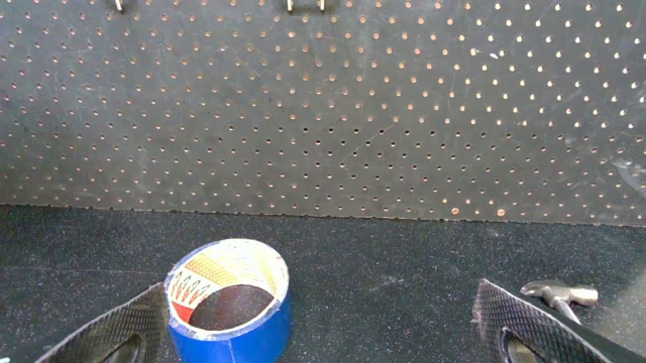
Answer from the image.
Question: Compute the distance along the gripper's forward axis from the finger tips to the pegboard seen at (x=427, y=110). Give it in inches. Round it.
Answer: 10 in

Question: Side offset from my fingertips to the hammer seen at (x=559, y=293), in inches? Round it.
Answer: 8 in right

Question: How far does the hand need to go straight ahead to be even with the tape roll seen at (x=225, y=268), in inches? Round it.
Answer: 5 in

Question: gripper has to go right for the tape roll seen at (x=225, y=268)?
Answer: Nope

Question: Relative to the TCP, is the pegboard seen at (x=427, y=110) off to the right?
Answer: Yep

Question: To line the tool tip up with the hammer seen at (x=559, y=293), do you move up or down in the image?
Answer: Down

